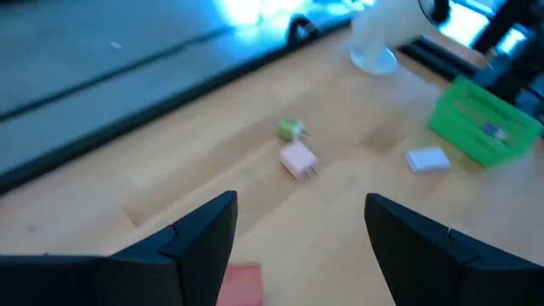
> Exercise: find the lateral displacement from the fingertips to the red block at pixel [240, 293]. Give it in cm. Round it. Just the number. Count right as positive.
-4
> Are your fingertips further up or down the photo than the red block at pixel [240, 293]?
up
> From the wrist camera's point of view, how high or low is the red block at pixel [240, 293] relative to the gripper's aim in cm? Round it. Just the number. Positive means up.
-16
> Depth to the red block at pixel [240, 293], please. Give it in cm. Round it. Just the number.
27
